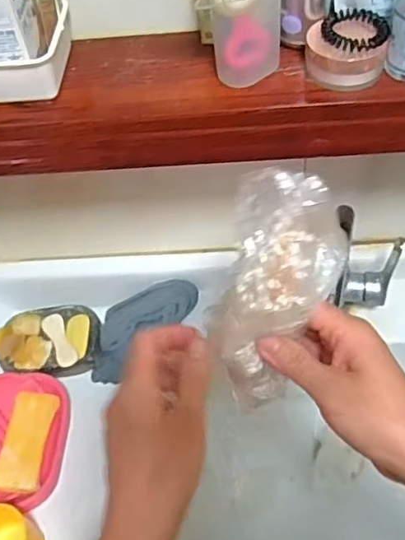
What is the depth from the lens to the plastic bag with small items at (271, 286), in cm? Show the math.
Opposite edges: (303, 172), (253, 404)
Real span across the view ≈ 15.7 cm
Apparent span = √((303 − 253)² + (404 − 172)²) = 237 px
Focal length ≈ 590 px
Distance from the camera = focal length × real span / apparent span = 590 × 15.7 / 237 = 39.1 cm
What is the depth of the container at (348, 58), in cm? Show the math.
Opposite edges: (304, 50), (387, 50)
Real span across the view ≈ 6.8 cm
Apparent span = 387 − 304 = 83 px
Distance from the camera = focal length × real span / apparent span = 590 × 6.8 / 83 = 48.3 cm
